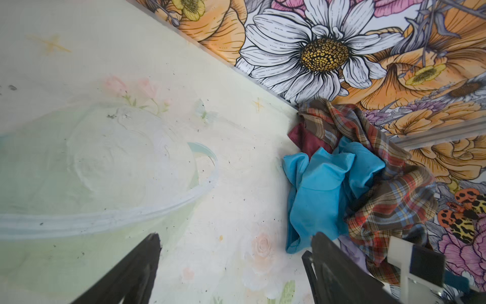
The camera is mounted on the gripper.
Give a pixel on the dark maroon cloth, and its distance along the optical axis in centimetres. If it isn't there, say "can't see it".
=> <310, 139>, 41.3 cm
